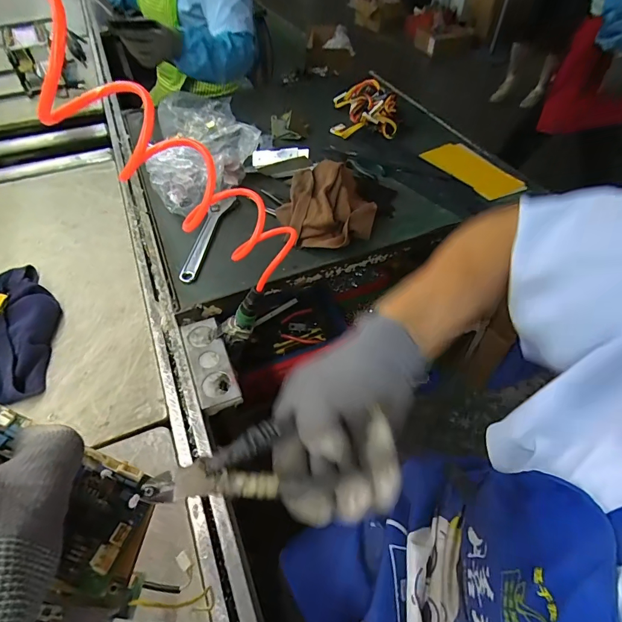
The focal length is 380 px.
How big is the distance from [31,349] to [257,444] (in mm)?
462

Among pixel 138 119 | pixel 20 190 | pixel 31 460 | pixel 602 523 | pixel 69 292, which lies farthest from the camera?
pixel 138 119

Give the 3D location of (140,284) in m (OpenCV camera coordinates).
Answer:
(-0.295, -0.046, 0.664)

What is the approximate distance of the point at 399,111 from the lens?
1019mm

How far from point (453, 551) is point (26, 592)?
43.4 cm

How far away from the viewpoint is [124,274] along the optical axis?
677 millimetres

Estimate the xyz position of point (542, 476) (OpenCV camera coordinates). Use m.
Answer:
(0.159, 0.113, 0.263)

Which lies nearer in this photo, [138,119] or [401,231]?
[401,231]

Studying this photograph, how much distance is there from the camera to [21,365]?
52.4cm

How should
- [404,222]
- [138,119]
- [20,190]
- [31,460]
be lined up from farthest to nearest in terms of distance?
[138,119] > [20,190] > [404,222] > [31,460]

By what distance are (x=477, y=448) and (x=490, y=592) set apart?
3.221 ft

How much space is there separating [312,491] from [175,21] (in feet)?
4.601

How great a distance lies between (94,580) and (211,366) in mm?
367

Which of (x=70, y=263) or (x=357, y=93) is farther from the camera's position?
(x=357, y=93)

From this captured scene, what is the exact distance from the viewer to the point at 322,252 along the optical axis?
0.688 metres

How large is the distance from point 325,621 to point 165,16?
150.1 centimetres

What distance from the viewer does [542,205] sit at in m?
0.346

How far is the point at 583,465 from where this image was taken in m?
0.234

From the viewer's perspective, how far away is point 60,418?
0.502 m

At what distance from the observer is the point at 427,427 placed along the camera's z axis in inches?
49.16

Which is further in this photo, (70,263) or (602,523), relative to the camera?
(70,263)

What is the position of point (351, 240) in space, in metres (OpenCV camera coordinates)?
(0.072, -0.127, 0.687)

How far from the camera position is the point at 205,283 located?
658mm
